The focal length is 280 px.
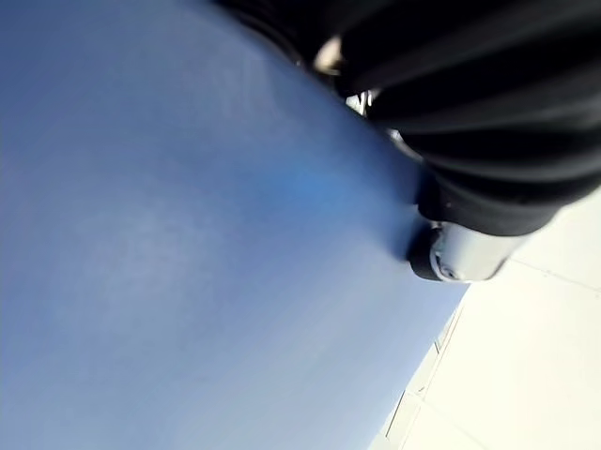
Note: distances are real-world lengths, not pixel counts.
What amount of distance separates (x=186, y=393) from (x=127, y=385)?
0.025 metres

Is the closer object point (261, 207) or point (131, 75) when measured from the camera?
point (131, 75)

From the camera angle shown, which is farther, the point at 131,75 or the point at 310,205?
the point at 310,205

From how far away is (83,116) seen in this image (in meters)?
0.061

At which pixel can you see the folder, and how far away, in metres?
[187,234], 0.084 metres

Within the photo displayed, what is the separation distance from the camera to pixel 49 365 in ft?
0.255

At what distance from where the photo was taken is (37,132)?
0.190ft

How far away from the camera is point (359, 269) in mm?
115

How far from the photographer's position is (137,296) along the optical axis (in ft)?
0.272

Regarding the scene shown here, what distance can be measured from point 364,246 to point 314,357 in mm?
63

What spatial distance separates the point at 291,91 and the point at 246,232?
44mm

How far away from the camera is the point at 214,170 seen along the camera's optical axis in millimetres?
80

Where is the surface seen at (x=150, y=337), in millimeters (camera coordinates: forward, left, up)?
(90, 50, -33)

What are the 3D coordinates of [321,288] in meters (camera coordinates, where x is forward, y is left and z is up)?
(0.118, -0.006, -0.023)

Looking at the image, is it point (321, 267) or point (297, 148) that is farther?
point (321, 267)

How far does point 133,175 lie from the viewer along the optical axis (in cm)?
7.0

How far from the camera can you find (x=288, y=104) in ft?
0.267

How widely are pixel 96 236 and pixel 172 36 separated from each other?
50mm
